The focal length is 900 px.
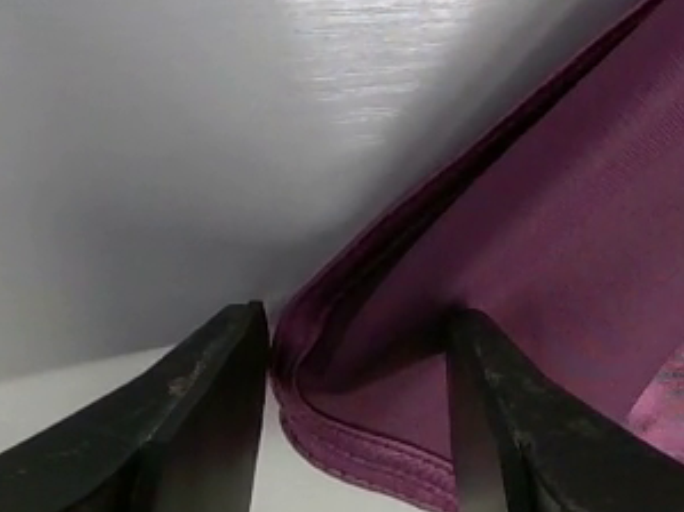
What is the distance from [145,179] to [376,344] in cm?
4.8

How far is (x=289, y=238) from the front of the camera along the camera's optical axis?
0.148 m

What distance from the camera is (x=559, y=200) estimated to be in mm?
143

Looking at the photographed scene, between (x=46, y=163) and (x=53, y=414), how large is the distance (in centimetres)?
4.9

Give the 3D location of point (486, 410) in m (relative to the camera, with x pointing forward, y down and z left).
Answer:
(0.100, 0.017, -0.016)

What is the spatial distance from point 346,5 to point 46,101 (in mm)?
43

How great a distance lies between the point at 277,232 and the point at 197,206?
14 millimetres

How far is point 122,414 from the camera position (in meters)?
0.099

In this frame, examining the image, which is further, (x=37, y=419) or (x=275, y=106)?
(x=37, y=419)

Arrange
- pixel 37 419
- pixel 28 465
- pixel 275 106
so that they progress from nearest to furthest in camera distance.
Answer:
1. pixel 28 465
2. pixel 275 106
3. pixel 37 419

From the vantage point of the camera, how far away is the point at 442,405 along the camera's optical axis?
0.538 ft

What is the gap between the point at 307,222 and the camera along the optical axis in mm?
147

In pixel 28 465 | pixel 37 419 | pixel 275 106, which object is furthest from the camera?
pixel 37 419

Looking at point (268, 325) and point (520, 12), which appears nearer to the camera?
point (520, 12)

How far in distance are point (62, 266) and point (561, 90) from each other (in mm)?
82

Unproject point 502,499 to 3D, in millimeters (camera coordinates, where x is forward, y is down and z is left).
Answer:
(74, 20, -13)

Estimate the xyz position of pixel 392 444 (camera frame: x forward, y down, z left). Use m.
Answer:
(0.167, 0.035, -0.009)

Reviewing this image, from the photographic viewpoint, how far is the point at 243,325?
0.133m

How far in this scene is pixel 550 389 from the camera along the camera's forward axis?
104mm

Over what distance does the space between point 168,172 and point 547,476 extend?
7.7 cm

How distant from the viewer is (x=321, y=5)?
125 millimetres

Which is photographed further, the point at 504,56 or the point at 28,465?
the point at 504,56

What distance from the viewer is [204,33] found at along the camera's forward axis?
0.401ft
